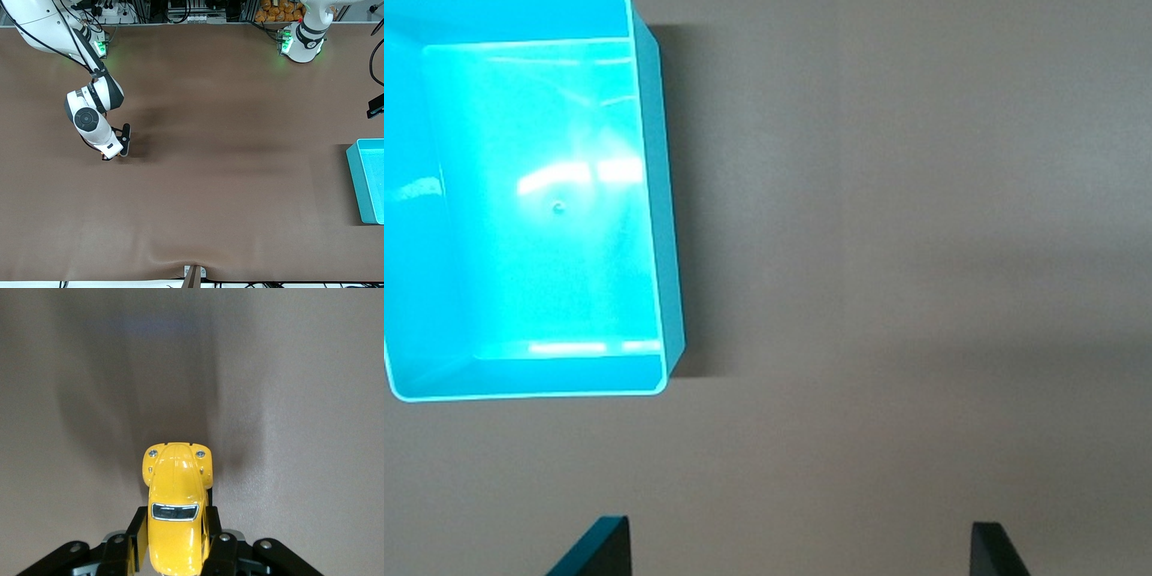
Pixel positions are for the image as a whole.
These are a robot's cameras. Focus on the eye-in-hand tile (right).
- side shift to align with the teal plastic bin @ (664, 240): Left by 14.9 cm
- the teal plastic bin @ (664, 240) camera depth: 52.8 cm
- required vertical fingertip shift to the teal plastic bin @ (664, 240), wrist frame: Up by 11.7 cm
